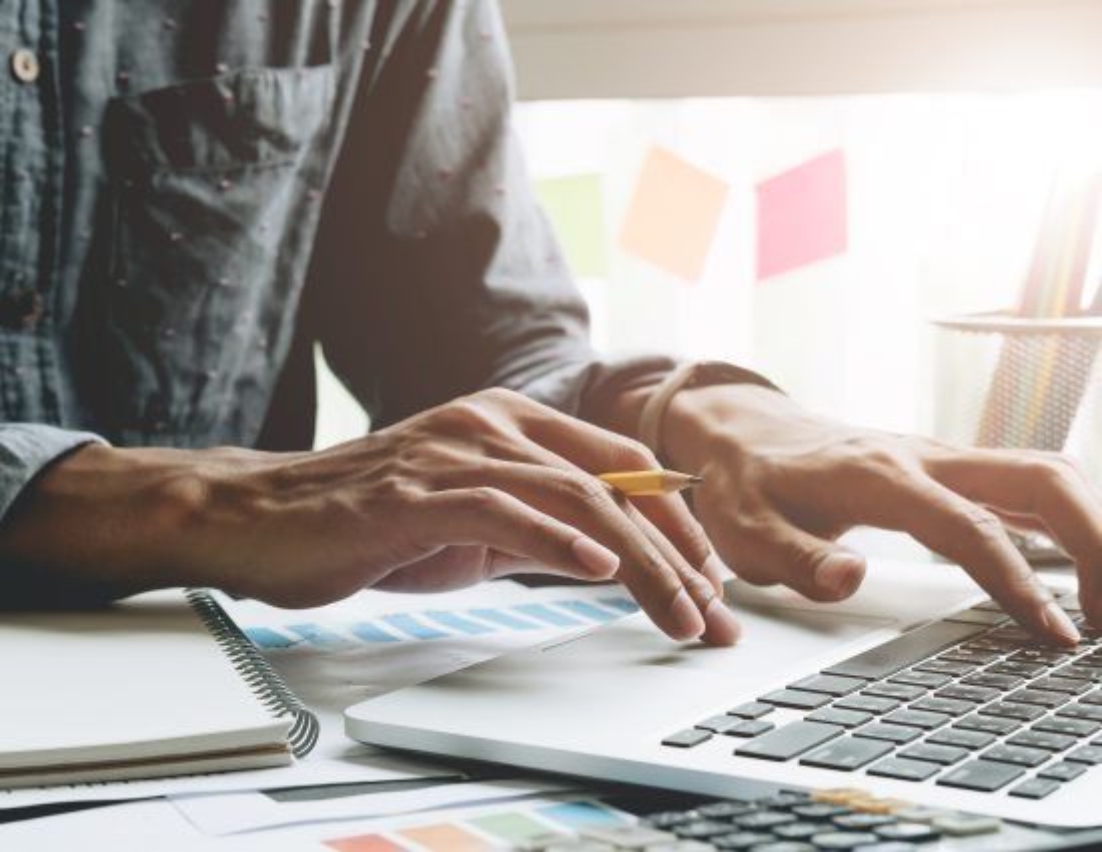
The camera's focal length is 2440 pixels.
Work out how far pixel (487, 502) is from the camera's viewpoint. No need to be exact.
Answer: 3 ft
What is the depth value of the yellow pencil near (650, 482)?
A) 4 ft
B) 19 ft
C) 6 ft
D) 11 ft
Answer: A
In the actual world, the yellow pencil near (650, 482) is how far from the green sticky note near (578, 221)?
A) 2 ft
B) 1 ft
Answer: A
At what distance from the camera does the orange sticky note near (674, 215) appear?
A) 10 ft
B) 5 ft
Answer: B
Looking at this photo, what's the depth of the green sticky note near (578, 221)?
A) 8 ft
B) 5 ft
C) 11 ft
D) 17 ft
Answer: B
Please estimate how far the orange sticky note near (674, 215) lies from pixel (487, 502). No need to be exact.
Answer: 2 ft
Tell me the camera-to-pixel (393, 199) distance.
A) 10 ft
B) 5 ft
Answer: B
